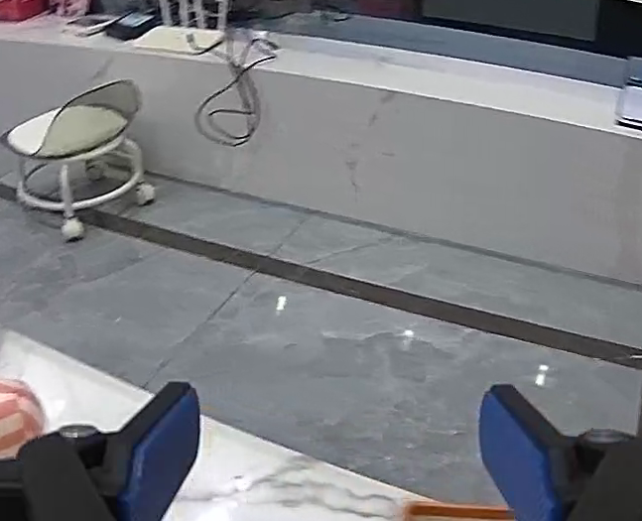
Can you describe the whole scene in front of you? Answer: I'm looking over the corner of a white, marble-patterned surface, with my two blue-padded gripper fingers at the bottom of the view. Beyond it is a shiny grey tiled floor with a dark strip running across it, and a low seat on casters stands at the left. Along the back is a long, pale ledge with some items on top and a bundle of cables hanging down its front.
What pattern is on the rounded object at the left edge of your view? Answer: Pink and pale stripes
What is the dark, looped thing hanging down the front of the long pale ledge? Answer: A bundle of cables
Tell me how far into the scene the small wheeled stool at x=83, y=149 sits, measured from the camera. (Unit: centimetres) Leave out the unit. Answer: 149
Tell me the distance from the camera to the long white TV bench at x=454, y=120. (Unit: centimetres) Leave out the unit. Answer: 138
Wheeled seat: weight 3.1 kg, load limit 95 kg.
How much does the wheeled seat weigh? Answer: 3.1 kg
